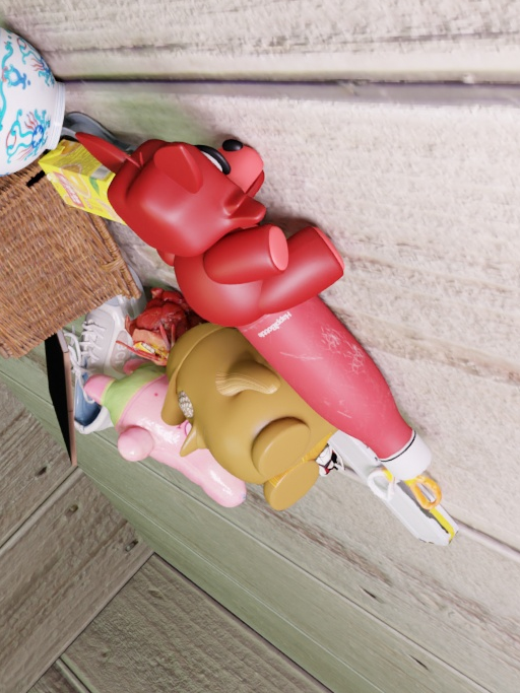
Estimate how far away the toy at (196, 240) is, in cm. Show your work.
Edges: (80, 133), (240, 327)
Physical size across the view ~ 19.9 cm
Size in pixels = sqrt((240 - 80)**2 + (327 - 133)**2) = 251 px
Focal length ~ 930 px
Distance = focal length * physical size / size in pixels = 930 * 19.9 / 251 = 73.7 cm
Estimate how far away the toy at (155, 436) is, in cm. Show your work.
Edges: (125, 365), (230, 508)
Physical size across the view ~ 21.4 cm
Size in pixels = sqrt((230 - 125)**2 + (508 - 365)**2) = 177 px
Distance = focal length * physical size / size in pixels = 930 * 21.4 / 177 = 112.4 cm
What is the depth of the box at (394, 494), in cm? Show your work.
Edges: (326, 443), (457, 531)
Physical size across the view ~ 17.2 cm
Size in pixels = sqrt((457 - 326)**2 + (531 - 443)**2) = 158 px
Distance = focal length * physical size / size in pixels = 930 * 17.2 / 158 = 101.2 cm
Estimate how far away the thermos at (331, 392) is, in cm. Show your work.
Edges: (277, 312), (420, 474)
Physical size across the view ~ 19.8 cm
Size in pixels = sqrt((420 - 277)**2 + (474 - 312)**2) = 216 px
Distance = focal length * physical size / size in pixels = 930 * 19.8 / 216 = 85.2 cm
